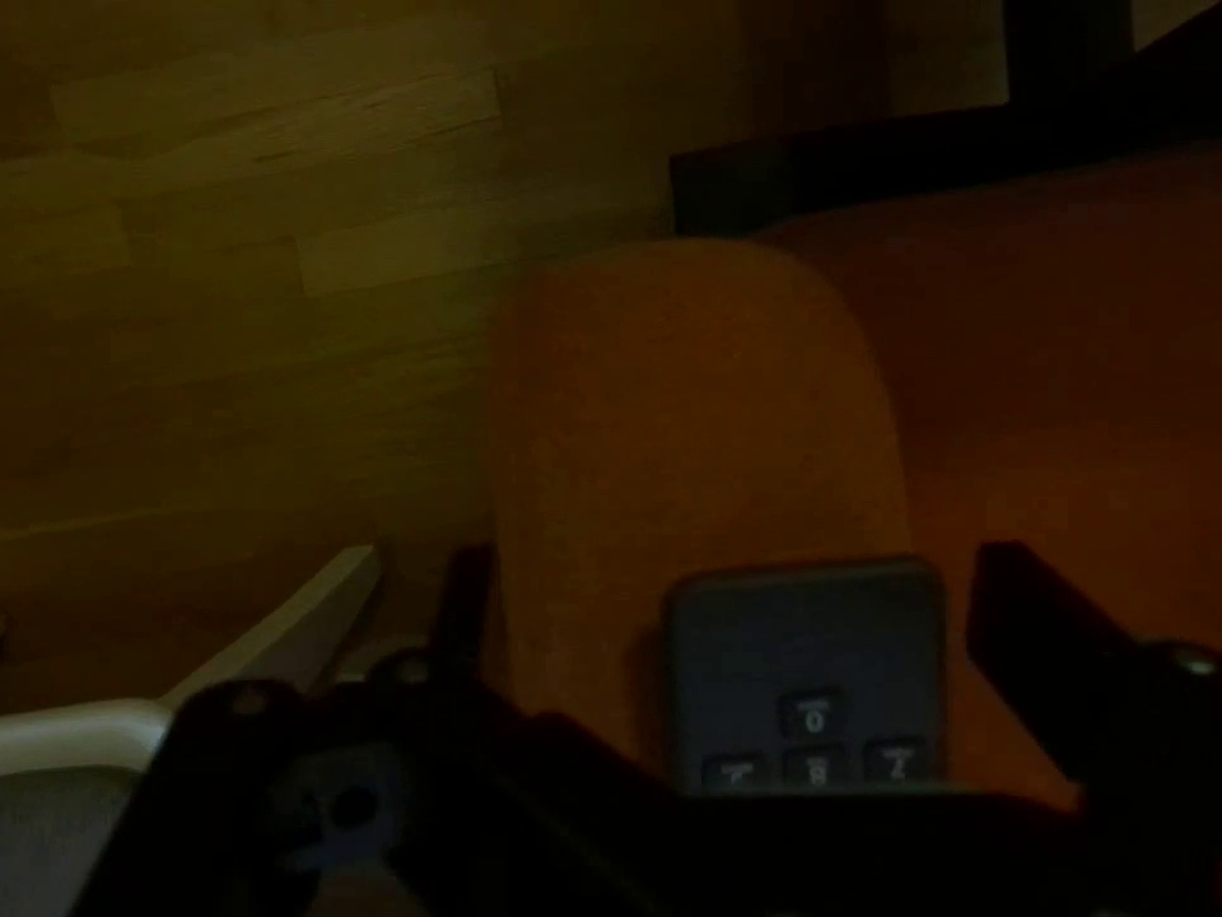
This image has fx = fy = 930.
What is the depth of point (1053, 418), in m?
0.37
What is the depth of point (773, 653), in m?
0.15
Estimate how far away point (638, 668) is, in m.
0.17
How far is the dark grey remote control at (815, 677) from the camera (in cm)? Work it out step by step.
Physical size ≈ 4.4 cm
Opposite edges: (670, 685), (940, 671)
Apparent size = √((940 − 670)² + (685 − 671)²) = 270 px
Depth = focal length × physical size / apparent size = 930 × 4.4 / 270 = 15.2 cm
